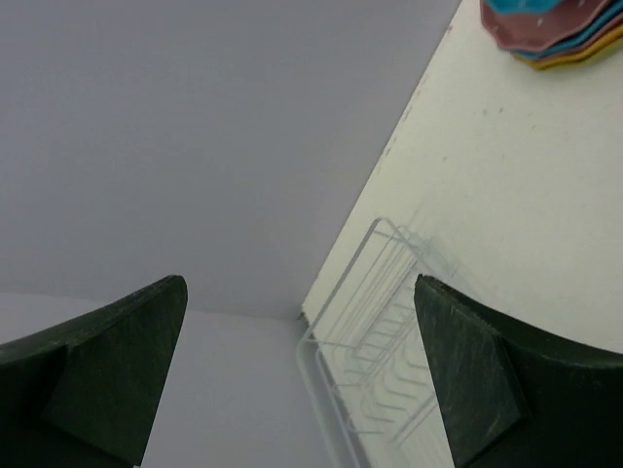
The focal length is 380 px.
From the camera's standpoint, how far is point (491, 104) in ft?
1.77

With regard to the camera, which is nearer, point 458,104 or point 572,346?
point 572,346

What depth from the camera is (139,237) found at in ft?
2.22

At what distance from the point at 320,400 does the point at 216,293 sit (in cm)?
30.3

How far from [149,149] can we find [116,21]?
0.18 metres

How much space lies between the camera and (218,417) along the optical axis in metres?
0.62

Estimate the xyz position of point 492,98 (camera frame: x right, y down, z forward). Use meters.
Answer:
(0.255, -0.201, 0.541)

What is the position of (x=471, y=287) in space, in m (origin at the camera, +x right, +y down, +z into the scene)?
(0.215, 0.065, 0.518)

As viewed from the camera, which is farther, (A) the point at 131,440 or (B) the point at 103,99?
(B) the point at 103,99

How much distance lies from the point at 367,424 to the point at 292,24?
65.3 centimetres

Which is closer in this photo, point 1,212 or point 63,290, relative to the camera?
point 1,212

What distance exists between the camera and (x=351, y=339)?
72.1 centimetres

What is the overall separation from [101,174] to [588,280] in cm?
67.0

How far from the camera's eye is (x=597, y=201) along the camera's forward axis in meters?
0.40

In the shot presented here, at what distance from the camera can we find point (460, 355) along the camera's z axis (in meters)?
0.10

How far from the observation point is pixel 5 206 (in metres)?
0.57

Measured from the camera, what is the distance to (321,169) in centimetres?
72.5

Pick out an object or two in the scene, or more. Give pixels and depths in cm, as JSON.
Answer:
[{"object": "rack", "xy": [380, 341], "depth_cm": 65.3}]
